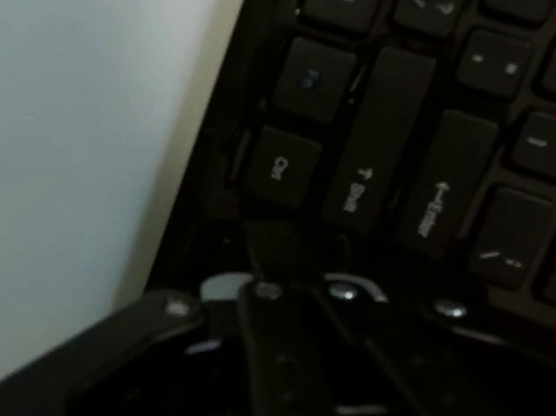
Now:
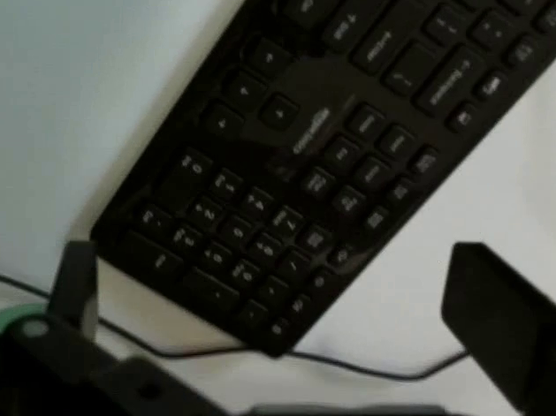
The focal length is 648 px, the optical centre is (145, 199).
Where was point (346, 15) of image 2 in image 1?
[354, 171]
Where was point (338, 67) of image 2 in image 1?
[369, 260]
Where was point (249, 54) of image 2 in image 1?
[206, 269]
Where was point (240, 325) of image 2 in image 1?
out of view
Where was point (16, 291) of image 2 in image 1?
out of view
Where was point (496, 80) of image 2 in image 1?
out of view
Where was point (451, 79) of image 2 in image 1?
out of view
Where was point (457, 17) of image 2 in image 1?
out of view
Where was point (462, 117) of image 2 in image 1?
out of view
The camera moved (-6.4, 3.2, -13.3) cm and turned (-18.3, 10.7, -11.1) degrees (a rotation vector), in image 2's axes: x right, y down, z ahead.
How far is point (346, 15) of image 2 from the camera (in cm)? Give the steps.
In image 1: (354, 171)
Lens distortion: small
With the camera's turn undone = (354, 171) rotated by (18.3, -10.7, 11.1) degrees = (256, -9)
Shift in x = 256 - 346 = -90 px
Pixels from centre = 256 - 145 = 111 px
Depth = (focal length * move right - pixels from centre * move ahead) / shift = (648 * (-6.4) - 111 * (-13.3)) / (-90) = (-4147.2 - (-1476.3)) / (-90) = -2670.9 / (-90) = 29.7 cm
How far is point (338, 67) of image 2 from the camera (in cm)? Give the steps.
In image 1: (369, 260)
Lens distortion: small
With the camera's turn undone = (369, 260) rotated by (18.3, -10.7, 11.1) degrees = (247, 83)
Shift in x = 247 - 338 = -91 px
Pixels from centre = 247 - 145 = 102 px
Depth = (focal length * move right - pixels from centre * move ahead) / shift = (648 * (-6.4) - 102 * (-13.3)) / (-91) = (-4147.2 - (-1356.6)) / (-91) = -2790.6 / (-91) = 30.7 cm
